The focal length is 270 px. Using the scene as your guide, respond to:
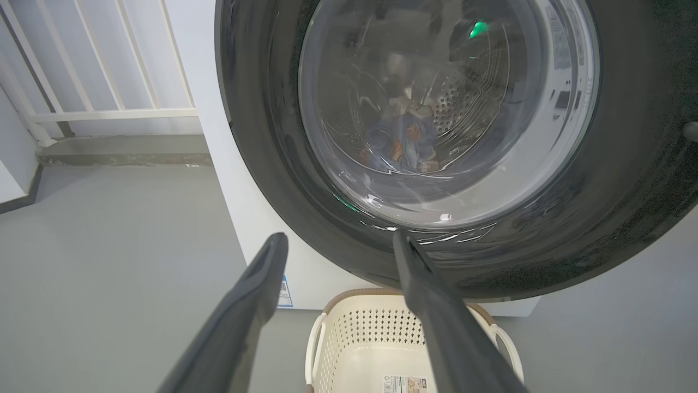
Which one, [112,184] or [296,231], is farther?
[112,184]

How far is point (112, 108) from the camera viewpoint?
3.455 ft

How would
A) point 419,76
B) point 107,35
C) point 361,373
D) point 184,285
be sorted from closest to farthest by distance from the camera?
point 419,76
point 361,373
point 184,285
point 107,35

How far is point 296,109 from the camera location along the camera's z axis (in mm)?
328

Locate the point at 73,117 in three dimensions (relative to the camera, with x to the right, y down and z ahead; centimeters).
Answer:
(-119.3, -32.0, 109.0)

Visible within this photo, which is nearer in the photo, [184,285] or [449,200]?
[449,200]

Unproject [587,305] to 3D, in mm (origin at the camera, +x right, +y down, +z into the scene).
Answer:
(522, 252, 548)

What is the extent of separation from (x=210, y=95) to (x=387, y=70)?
224 mm

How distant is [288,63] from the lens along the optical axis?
0.298m

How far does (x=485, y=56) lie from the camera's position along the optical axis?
12.00 inches

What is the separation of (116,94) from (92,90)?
119 mm

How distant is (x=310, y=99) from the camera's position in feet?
1.089

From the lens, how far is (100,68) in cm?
95.7

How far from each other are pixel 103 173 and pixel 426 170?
1.376 metres

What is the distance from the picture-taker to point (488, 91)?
0.327 m

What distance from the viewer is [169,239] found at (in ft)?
2.485

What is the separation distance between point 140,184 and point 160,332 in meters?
0.714

